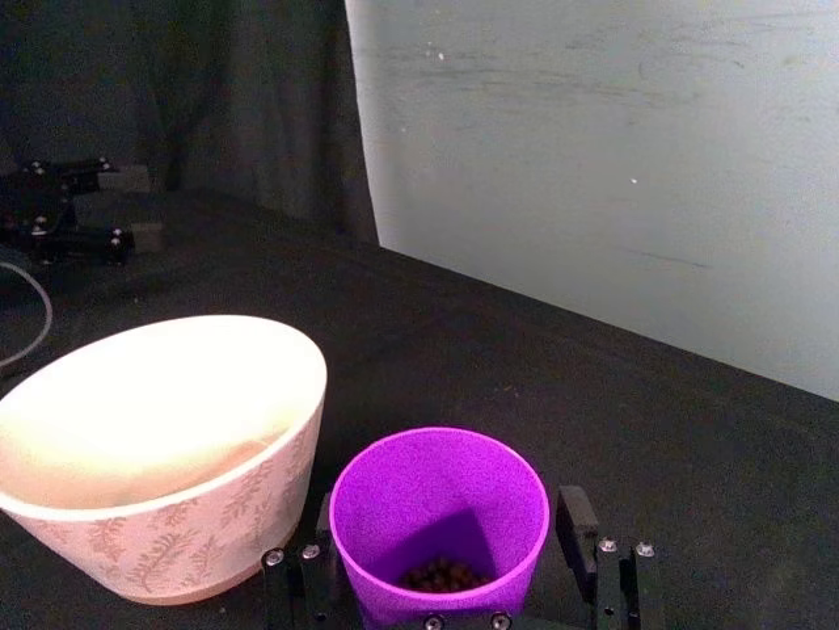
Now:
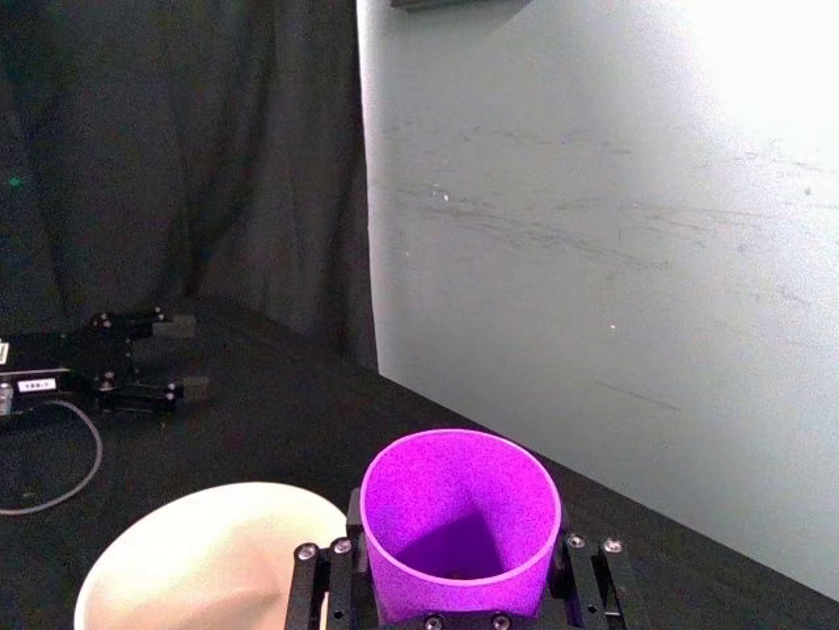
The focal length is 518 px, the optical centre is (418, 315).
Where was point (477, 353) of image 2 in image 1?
[485, 233]
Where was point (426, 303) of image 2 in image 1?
[427, 184]
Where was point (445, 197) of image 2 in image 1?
[440, 56]
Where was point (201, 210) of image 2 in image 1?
[170, 91]
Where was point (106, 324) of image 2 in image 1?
[39, 172]
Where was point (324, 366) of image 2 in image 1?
[312, 241]
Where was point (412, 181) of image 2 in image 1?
[402, 43]
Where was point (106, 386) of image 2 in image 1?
[37, 230]
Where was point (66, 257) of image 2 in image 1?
[27, 149]
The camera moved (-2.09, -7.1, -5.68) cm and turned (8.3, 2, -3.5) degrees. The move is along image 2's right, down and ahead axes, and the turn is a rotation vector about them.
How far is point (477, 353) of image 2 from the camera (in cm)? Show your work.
In image 1: (485, 233)
Lens distortion: small
Without the rotation = (485, 233) rotated by (-8.3, -2, 3.5) degrees = (469, 312)
Disparity in y = 312 - 353 = -41 px
Pixels from centre = 312 - 315 = -3 px
Depth = (focal length * move down - pixels from centre * move ahead) / disparity = (518 * (-7.1) - (-3) * (-5.68)) / (-41) = (-3677.8 - 17.04) / (-41) = -3694.84 / (-41) = 90.1 cm
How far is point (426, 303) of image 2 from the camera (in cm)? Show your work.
In image 1: (427, 184)
Lens distortion: small
Without the rotation = (427, 184) rotated by (-8.3, -2, 3.5) degrees = (414, 262)
Disparity in y = 262 - 303 = -41 px
Pixels from centre = 262 - 315 = -53 px
Depth = (focal length * move down - pixels from centre * move ahead) / disparity = (518 * (-7.1) - (-53) * (-5.68)) / (-41) = (-3677.8 - 301.04) / (-41) = -3978.84 / (-41) = 97.0 cm
